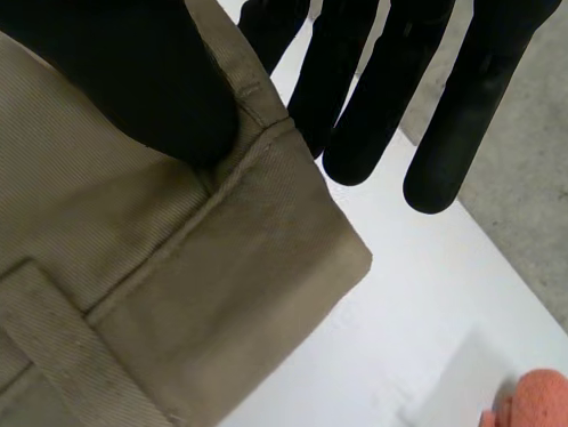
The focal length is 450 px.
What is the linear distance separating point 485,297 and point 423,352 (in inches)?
6.68

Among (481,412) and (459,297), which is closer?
(481,412)

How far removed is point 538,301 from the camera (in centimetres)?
57.3

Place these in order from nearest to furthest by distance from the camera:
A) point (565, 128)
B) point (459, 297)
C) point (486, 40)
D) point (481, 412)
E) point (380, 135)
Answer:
point (486, 40) < point (380, 135) < point (481, 412) < point (459, 297) < point (565, 128)

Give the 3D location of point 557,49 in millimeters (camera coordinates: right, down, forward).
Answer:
(317, -190, 506)

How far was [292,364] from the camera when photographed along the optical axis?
25.3 centimetres

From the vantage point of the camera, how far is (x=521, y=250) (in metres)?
0.58

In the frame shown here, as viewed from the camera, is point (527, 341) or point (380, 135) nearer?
point (380, 135)

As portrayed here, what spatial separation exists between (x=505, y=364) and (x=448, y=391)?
11.4cm

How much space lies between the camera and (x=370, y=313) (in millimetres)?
321

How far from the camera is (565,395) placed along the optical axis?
12.90 inches

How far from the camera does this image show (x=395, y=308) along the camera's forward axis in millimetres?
344

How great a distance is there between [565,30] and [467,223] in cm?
24.9

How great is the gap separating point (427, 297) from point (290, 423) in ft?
0.65

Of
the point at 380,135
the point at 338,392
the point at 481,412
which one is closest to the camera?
the point at 380,135

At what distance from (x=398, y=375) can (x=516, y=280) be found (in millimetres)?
340

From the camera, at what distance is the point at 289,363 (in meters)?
0.25

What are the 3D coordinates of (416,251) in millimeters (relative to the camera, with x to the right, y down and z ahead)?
(125, 36, 423)

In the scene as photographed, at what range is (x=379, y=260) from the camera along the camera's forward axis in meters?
0.37

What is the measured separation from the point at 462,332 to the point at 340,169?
30.2cm

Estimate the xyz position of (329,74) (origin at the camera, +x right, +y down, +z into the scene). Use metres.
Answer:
(0.015, -0.045, 0.144)

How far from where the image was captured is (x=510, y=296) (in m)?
0.52

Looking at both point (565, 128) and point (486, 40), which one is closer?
point (486, 40)
